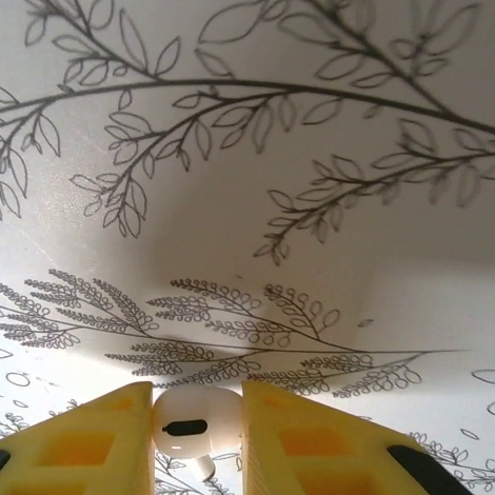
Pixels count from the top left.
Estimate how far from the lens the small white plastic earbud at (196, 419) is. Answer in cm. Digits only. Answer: 8.4
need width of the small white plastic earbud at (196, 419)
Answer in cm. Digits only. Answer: 2.0
